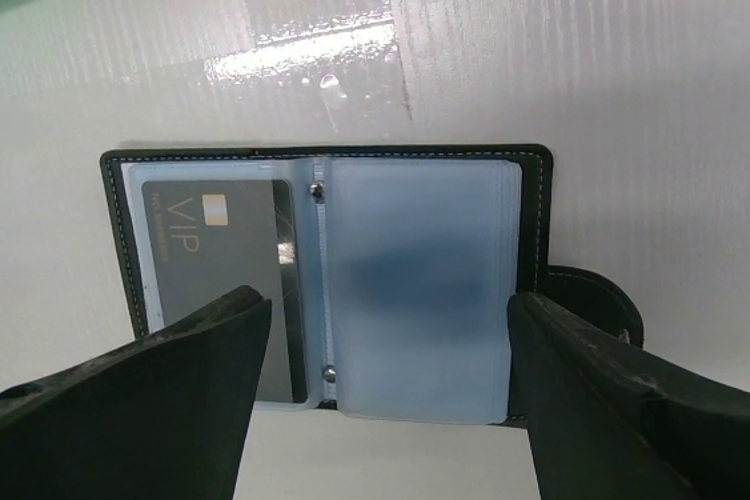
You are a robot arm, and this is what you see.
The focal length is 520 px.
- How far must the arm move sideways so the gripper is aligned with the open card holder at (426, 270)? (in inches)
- right: 0.5 inches
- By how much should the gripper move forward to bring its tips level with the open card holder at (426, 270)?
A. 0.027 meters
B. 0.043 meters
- A.
